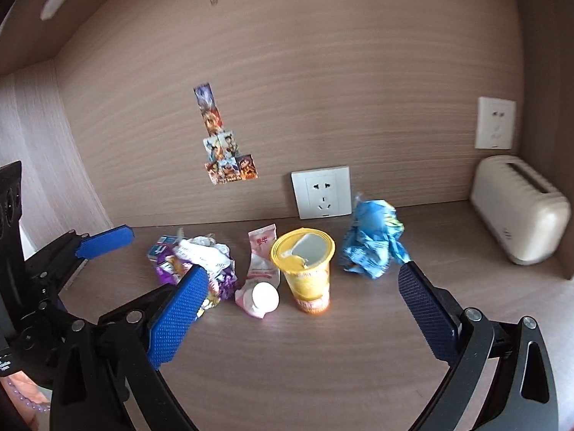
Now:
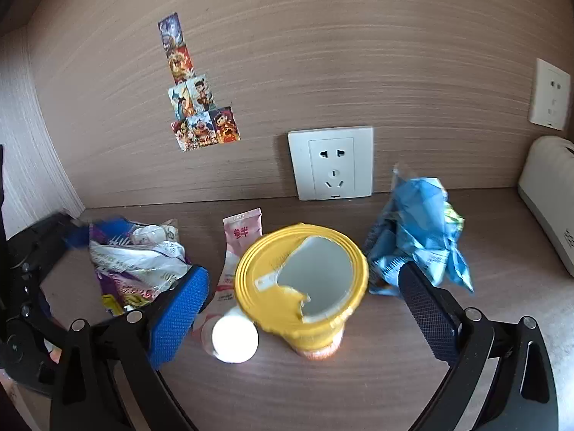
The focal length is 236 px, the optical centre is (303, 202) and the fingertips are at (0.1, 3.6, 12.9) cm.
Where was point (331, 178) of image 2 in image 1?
[321, 203]
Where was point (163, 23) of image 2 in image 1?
[198, 90]
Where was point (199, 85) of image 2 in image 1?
[228, 138]
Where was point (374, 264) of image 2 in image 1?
[344, 251]
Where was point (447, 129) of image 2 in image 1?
[406, 163]
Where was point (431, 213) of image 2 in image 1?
[375, 220]
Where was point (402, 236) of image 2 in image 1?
[359, 234]
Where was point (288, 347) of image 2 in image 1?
[296, 308]
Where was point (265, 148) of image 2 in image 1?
[276, 183]
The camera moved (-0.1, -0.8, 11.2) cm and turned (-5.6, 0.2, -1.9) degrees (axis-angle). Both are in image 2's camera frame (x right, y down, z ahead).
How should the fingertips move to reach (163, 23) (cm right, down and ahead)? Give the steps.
Match in image 1: (198, 90)
Lens distortion: too large to triangulate
Estimated depth ≈ 15.8 cm
Right of the camera ≈ -14.6 cm
Down from the camera ≈ -18.6 cm
From the fingertips = (right, down, depth) - fingertips = (-14.6, -18.6, 15.8) - (0.1, 3.6, 12.9) = (-14.7, -22.2, 2.9) cm
Is that point where the fingertips would close? no
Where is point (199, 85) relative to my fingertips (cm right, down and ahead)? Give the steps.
Match in image 1: (228, 138)
Lens distortion: too large to triangulate
Estimated depth ≈ 20.6 cm
Right of the camera ≈ -10.8 cm
Down from the camera ≈ -12.2 cm
From the fingertips = (right, down, depth) - fingertips = (-10.8, -12.2, 20.6) - (0.1, 3.6, 12.9) = (-10.9, -15.8, 7.7) cm
Is that point where the fingertips would close? no
